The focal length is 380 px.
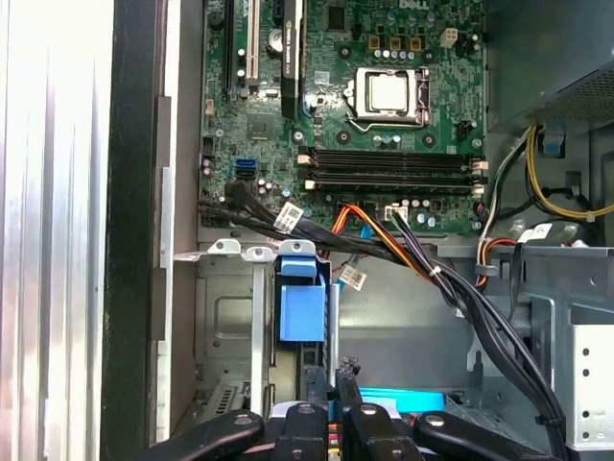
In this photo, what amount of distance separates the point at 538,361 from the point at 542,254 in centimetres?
12.3

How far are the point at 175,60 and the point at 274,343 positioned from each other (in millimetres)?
139

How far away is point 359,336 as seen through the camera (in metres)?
0.34

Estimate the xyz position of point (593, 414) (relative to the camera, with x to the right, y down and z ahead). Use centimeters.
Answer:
(13.9, 8.7, 18.2)

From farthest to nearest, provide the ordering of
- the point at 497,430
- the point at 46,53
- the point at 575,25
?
the point at 46,53 > the point at 497,430 > the point at 575,25

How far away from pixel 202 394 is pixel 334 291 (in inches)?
7.62

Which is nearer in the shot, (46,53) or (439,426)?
(439,426)

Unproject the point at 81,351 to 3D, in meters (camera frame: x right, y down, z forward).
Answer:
(-0.194, 0.101, 0.323)

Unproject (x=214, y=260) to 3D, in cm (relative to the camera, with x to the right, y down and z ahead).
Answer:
(-8.1, 2.3, 33.1)

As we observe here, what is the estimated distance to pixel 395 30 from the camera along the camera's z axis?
1.090ft

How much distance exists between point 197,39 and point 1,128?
0.19m

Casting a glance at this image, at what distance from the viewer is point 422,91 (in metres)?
0.33

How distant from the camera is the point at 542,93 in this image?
0.890ft

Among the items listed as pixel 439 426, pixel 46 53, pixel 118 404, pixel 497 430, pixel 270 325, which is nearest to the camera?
pixel 439 426

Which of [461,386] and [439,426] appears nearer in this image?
[439,426]

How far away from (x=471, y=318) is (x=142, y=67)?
0.24 metres

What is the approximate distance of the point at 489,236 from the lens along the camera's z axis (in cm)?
33.9

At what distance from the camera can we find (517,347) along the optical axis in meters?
0.24

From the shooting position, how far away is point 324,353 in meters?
0.19

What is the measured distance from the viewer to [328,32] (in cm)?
32.9

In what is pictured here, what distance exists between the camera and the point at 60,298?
12.72 inches

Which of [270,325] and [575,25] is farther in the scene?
[575,25]

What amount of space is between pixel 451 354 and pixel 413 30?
293mm
